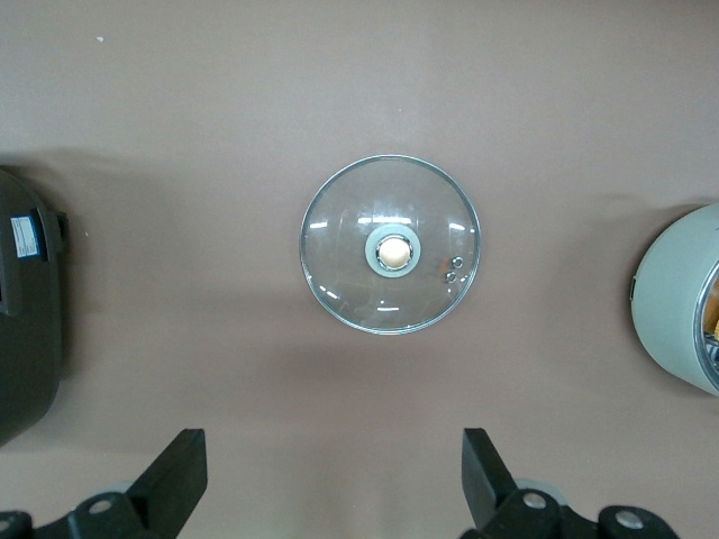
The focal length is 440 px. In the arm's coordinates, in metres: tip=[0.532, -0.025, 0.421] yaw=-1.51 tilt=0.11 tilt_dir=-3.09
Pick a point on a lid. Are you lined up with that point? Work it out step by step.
Lid: at (390, 236)
Where the gripper would land: (355, 257)
Gap right in the image ≈ 0.045 m
Gap up in the image ≈ 0.030 m
Image right, in the arm's axes = (cos(yaw), sin(yaw)) = (cos(-1.51), sin(-1.51)) = (0.061, -0.998)
Image up, in the arm's axes = (-sin(yaw), cos(yaw)) = (0.998, 0.061)
Move = gap right · image right + gap up · image up = 0.045 · (0.061, -0.998) + 0.030 · (0.998, 0.061) = (0.033, -0.043) m
Target = tip + move = (0.532, -0.025) + (0.033, -0.043) = (0.565, -0.068) m
Length of the move = √(0.033² + (-0.043)²) = 0.054 m
Lined up (within 0.02 m)? 0.054 ≥ 0.02, so no
